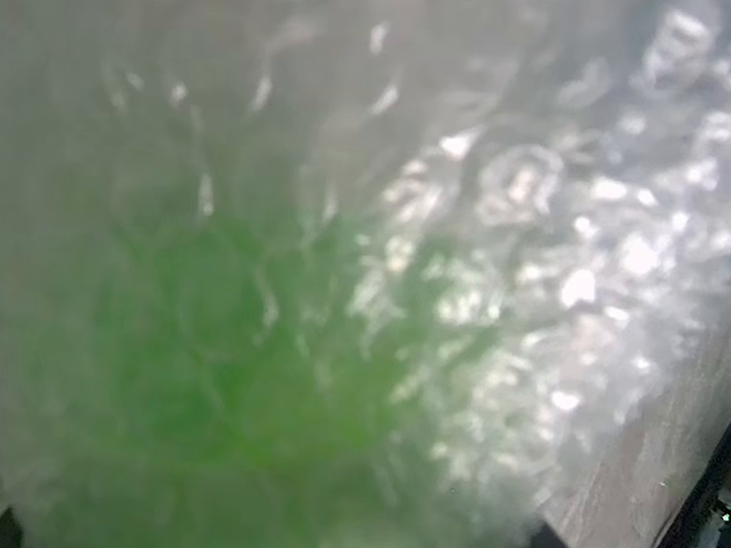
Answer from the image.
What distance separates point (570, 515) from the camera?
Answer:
The distance from the camera to point (570, 515) is 333mm.
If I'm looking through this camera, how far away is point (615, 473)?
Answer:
The distance from the camera to point (615, 473) is 370mm.
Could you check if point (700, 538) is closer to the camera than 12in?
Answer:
No
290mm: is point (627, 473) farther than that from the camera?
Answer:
Yes
